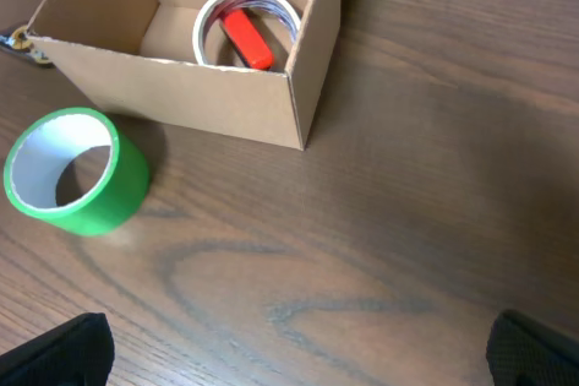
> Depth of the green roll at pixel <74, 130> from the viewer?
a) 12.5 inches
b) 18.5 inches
a
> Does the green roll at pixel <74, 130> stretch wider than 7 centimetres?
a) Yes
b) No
a
